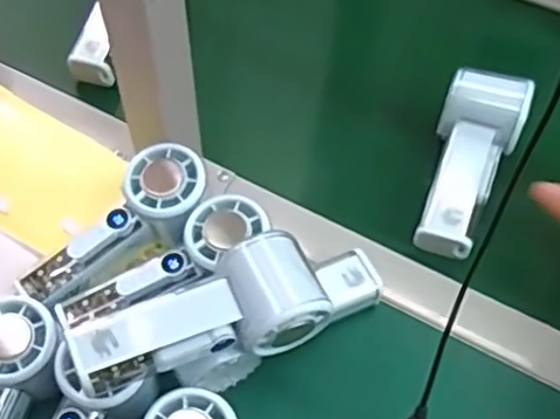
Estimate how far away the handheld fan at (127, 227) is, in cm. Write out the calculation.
Endpoints: (194, 152), (49, 308)
Physical size ≈ 14.8 cm
Size in the image = sqrt((194 - 49)^2 + (308 - 152)^2) = 213 px
Focal length ≈ 720 px
Depth = focal length * physical size / size in the image = 720 * 14.8 / 213 = 50.0 cm
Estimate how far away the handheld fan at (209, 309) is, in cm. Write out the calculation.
Endpoints: (80, 383), (313, 273)
Physical size ≈ 15.3 cm
Size in the image = sqrt((313 - 80)^2 + (383 - 273)^2) = 258 px
Depth = focal length * physical size / size in the image = 720 * 15.3 / 258 = 42.7 cm
